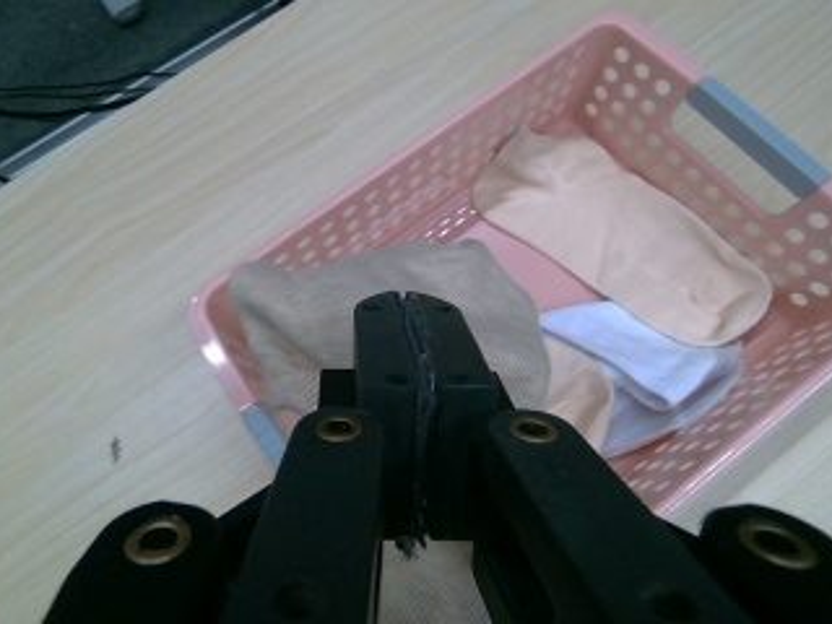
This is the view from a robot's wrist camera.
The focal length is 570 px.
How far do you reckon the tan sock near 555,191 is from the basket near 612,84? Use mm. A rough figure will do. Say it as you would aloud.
Seventy millimetres.

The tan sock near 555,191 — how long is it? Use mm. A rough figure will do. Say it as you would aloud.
One hundred seventy-nine millimetres.

